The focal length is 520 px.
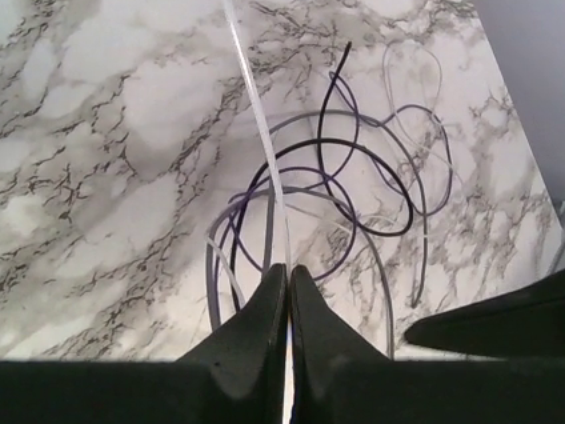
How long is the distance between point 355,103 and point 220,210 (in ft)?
0.487

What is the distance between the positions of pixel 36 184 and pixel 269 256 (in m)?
0.135

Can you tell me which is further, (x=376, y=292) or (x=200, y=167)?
(x=376, y=292)

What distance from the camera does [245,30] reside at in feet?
1.056

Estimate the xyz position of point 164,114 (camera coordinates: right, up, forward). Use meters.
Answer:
(-0.062, 0.052, 0.277)

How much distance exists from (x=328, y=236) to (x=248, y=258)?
68 millimetres

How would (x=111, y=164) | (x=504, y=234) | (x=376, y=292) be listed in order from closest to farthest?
(x=111, y=164), (x=376, y=292), (x=504, y=234)

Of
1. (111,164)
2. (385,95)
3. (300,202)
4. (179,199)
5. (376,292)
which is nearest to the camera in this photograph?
(111,164)

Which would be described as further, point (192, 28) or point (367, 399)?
point (192, 28)

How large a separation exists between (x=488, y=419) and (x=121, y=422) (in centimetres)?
2.2

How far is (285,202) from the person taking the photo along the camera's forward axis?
32.4 centimetres

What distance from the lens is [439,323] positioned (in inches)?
7.25

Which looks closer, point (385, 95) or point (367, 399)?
point (367, 399)

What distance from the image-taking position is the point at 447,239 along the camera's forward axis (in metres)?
0.439

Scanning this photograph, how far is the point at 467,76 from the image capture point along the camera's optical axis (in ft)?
1.643

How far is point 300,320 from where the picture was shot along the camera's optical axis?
0.327ft

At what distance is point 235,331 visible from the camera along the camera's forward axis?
0.095 m

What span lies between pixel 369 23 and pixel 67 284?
0.300m

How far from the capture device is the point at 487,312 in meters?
0.180

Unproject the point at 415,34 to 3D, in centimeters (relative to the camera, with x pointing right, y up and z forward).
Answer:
(11.5, 15.5, 44.9)

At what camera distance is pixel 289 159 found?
13.07 inches

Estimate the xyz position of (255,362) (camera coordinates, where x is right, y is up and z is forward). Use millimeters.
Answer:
(-4, -23, 80)

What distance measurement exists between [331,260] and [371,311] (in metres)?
0.052
